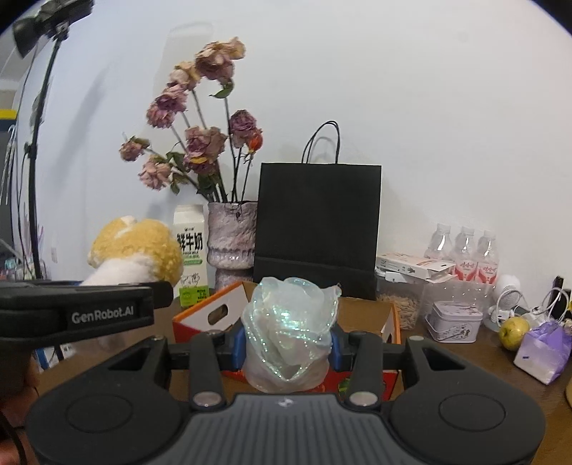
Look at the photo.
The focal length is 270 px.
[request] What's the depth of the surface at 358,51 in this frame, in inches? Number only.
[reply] 19.4
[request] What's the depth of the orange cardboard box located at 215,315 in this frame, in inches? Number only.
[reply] 18.5
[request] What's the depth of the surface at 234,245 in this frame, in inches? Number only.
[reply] 22.3
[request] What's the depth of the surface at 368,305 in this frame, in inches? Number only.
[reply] 19.2
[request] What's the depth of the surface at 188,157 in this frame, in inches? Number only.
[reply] 18.2
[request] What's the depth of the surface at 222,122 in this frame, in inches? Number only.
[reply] 25.3
